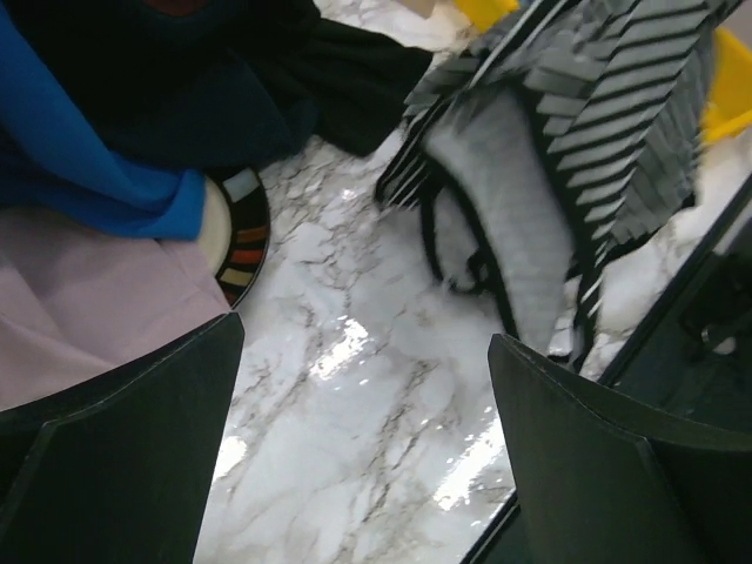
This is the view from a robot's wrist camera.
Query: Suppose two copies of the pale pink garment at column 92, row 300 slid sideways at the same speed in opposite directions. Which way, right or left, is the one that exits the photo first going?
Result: left
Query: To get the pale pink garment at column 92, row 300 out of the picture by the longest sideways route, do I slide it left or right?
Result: right
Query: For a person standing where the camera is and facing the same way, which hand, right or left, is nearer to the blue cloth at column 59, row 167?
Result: left
